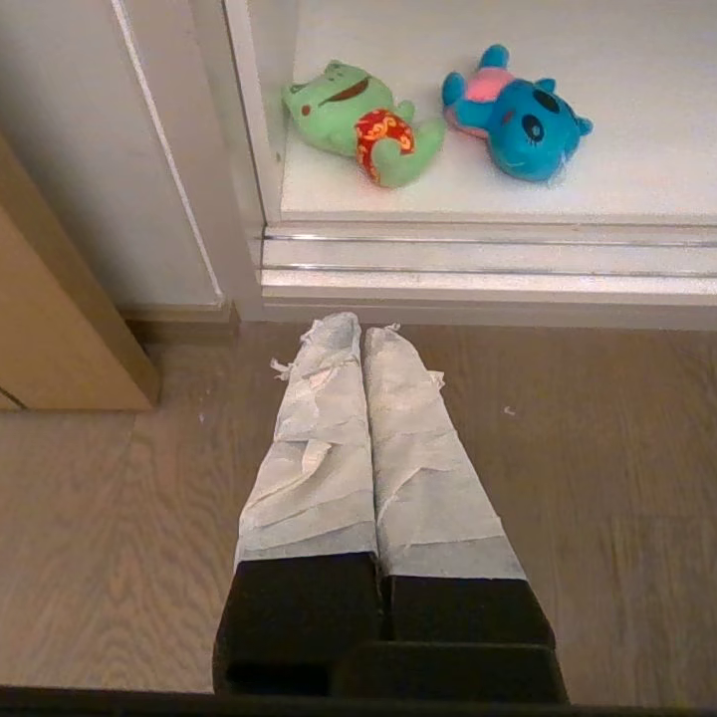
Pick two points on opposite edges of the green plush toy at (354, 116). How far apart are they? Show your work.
Physical span ≈ 18.2 cm
Endpoints: (298, 83), (429, 162)
Span in pixels = √((429 - 298)² + (162 - 83)²) = 153 px
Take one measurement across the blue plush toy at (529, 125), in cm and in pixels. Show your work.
Physical span ≈ 14.9 cm
Endpoints: (473, 76), (568, 160)
Span in pixels = √((568 - 473)² + (160 - 76)²) = 127 px
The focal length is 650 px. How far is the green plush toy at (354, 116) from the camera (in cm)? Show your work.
Distance from the camera = focal length · physical span / span in pixels = 650 · 18.2 / 153 = 77.3 cm
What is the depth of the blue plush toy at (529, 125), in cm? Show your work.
Distance from the camera = focal length · physical span / span in pixels = 650 · 14.9 / 127 = 76.3 cm
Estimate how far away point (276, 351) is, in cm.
79.3
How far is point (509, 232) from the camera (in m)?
0.760
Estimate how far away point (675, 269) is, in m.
0.726
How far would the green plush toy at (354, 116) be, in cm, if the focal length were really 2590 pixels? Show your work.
Distance from the camera = focal length · physical span / span in pixels = 2590 · 18.2 / 153 = 308.1 cm
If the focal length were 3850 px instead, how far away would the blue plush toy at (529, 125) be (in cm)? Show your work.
Distance from the camera = focal length · physical span / span in pixels = 3850 · 14.9 / 127 = 451.7 cm
